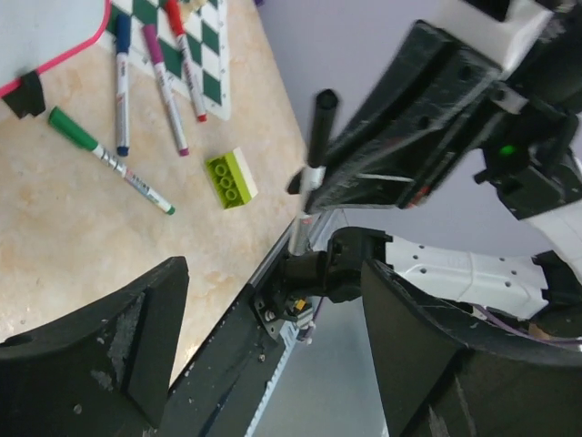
camera-to-point column 226, row 28 distance: 56 cm
viewer distance to point column 140, row 240: 36 cm
point column 465, row 175 distance from point column 134, row 153: 60 cm
